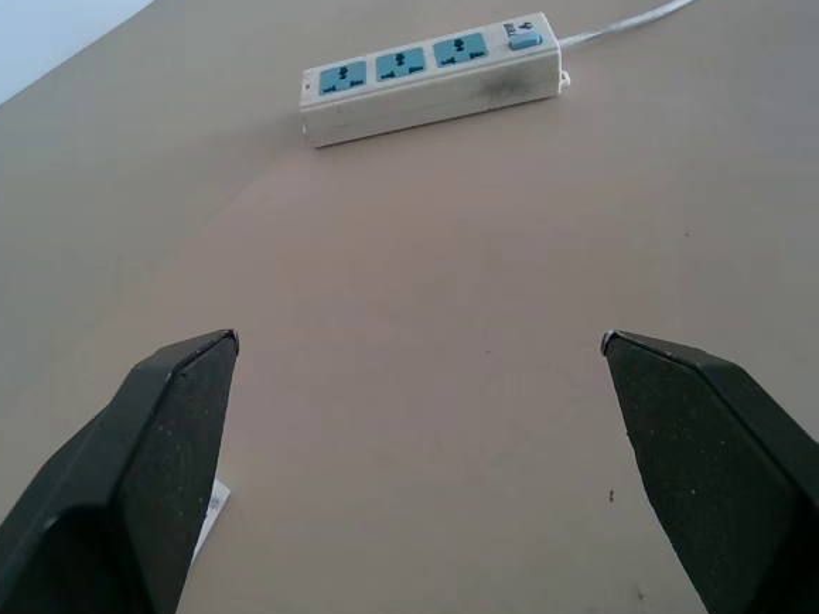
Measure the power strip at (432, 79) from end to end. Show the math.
Actual size ~ 17.5 cm
Edges: (301, 109), (560, 51)
Apparent size = sqrt((560 - 301)**2 + (109 - 51)**2) = 265 px
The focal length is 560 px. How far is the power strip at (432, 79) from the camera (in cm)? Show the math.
Distance from the camera = focal length * actual size / apparent size = 560 * 17.5 / 265 = 37.0 cm
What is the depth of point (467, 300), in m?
0.287
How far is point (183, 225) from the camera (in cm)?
38.7
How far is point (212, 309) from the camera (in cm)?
33.1
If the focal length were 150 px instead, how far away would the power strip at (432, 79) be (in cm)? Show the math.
Distance from the camera = focal length * actual size / apparent size = 150 * 17.5 / 265 = 9.9 cm
